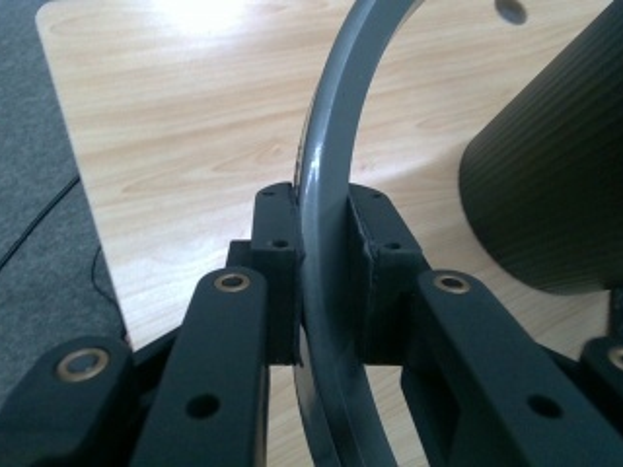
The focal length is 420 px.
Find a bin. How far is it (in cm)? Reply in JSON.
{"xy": [600, 154], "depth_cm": 28.1}
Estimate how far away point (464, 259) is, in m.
0.397
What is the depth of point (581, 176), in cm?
29.8
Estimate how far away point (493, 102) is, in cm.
48.0
